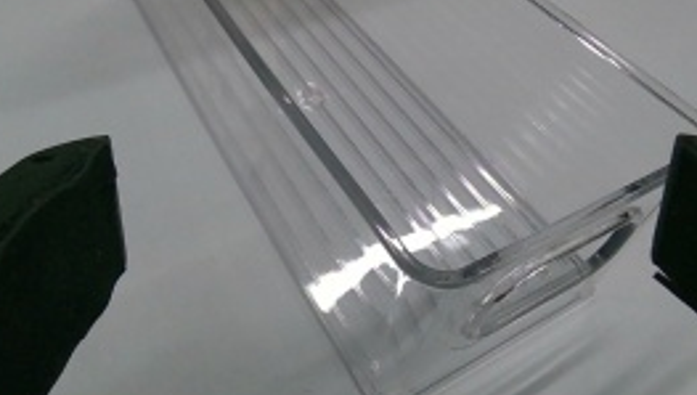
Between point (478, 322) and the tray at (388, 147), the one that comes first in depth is point (478, 322).
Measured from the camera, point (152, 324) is 17.9 cm away.
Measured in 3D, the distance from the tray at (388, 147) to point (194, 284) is 9.4 cm.
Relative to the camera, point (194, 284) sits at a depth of 18.9 cm.
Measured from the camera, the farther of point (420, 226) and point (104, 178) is point (420, 226).
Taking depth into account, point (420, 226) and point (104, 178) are 14.1 cm apart.
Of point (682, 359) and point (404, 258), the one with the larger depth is point (682, 359).
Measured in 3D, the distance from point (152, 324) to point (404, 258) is 10.0 cm.
